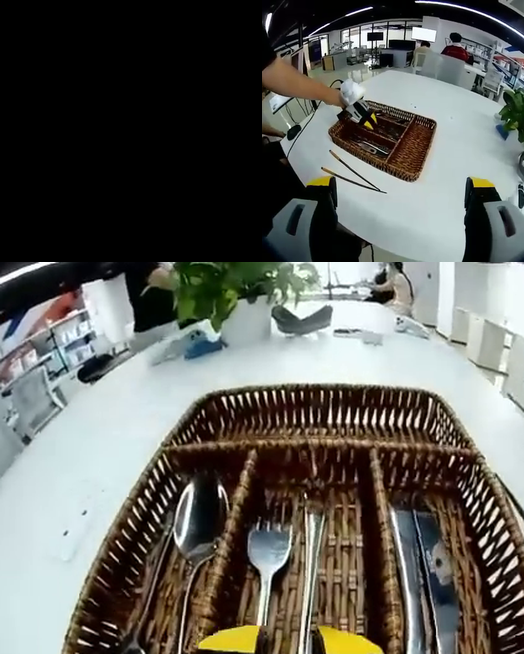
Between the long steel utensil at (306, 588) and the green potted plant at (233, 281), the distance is 601 mm.
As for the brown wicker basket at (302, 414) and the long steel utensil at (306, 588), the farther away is the brown wicker basket.
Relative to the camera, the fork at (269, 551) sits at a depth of 150 mm.
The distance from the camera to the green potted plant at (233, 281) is 486 mm.
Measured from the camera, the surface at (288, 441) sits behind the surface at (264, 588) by 44 mm.
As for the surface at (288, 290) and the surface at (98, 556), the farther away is the surface at (288, 290).
